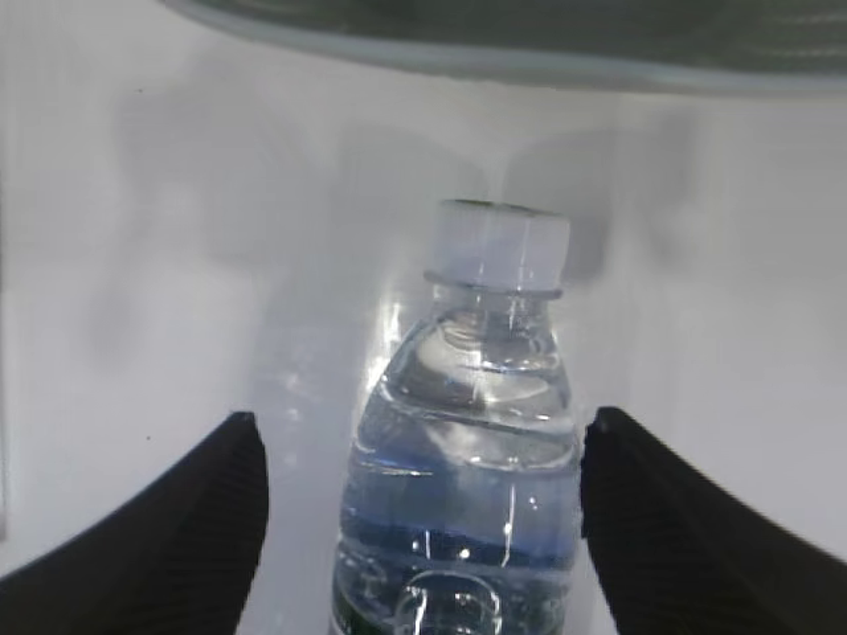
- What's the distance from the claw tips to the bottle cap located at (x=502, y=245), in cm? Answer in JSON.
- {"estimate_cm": 4.6}
